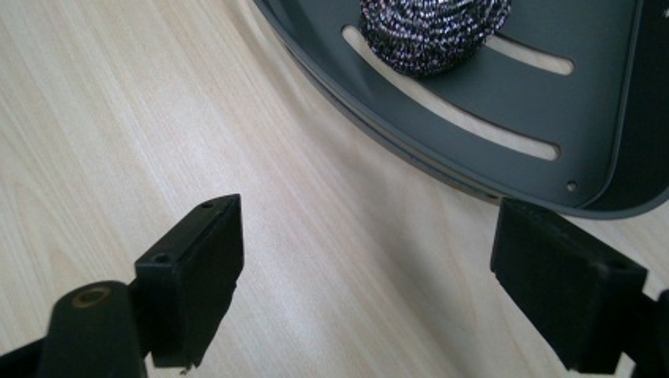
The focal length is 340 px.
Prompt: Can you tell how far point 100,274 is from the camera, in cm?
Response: It's 18.1 cm away.

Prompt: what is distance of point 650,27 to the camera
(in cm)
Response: Estimated at 14.3 cm.

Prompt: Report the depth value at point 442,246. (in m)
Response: Depth: 0.160 m.

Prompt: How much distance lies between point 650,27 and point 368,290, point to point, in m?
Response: Just about 0.166 m.

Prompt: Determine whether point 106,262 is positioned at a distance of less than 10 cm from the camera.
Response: No

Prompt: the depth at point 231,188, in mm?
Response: About 174 mm from the camera.

